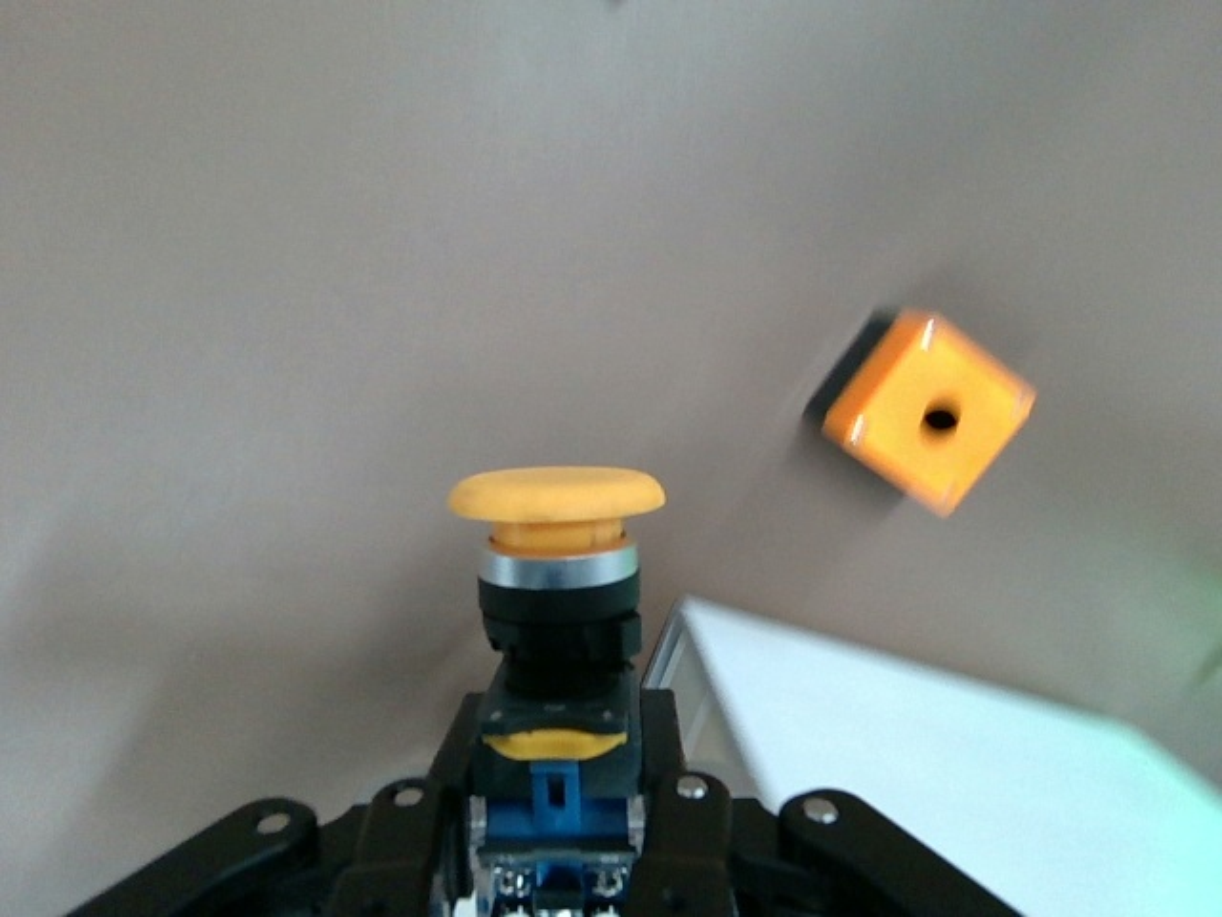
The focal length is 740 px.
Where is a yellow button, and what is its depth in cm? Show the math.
Position in the image: (930, 409)
Opposite edges: (865, 361), (992, 459)
Size in pixels = √((992 - 865)² + (459 - 361)²) = 160 px
Real size ≈ 8.4 cm
Depth = focal length · real size / size in pixels = 740 · 8.4 / 160 = 38.9 cm
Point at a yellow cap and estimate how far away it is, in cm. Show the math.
Position in the image: (562, 511)
Opposite edges: (453, 511), (650, 511)
Size in pixels = 650 - 453 = 197 px
Real size ≈ 3.7 cm
Depth = focal length · real size / size in pixels = 740 · 3.7 / 197 = 13.9 cm
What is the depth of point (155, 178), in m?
0.365
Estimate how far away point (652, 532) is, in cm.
44.7
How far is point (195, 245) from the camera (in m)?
0.376
